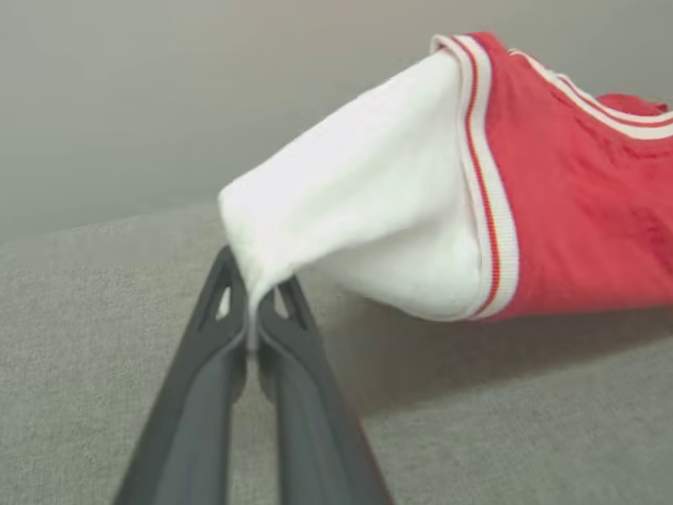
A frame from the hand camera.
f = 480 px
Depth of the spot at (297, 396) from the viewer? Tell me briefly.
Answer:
The depth is 7 centimetres.
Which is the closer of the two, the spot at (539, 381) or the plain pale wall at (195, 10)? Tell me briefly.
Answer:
The spot at (539, 381) is nearer.
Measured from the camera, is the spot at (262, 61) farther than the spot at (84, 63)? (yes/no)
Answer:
yes
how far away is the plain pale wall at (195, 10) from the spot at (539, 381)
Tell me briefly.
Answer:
It's about 42 centimetres.
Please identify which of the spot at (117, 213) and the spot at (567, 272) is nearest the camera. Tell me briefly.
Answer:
The spot at (567, 272), it seems.
